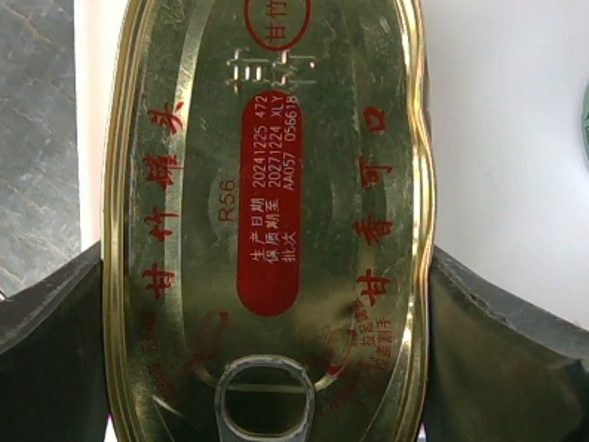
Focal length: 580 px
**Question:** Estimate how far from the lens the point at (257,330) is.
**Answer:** Roughly 12.1 centimetres

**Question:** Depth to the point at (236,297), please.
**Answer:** Roughly 12.1 centimetres

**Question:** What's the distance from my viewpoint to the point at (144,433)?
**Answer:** Roughly 11.9 centimetres

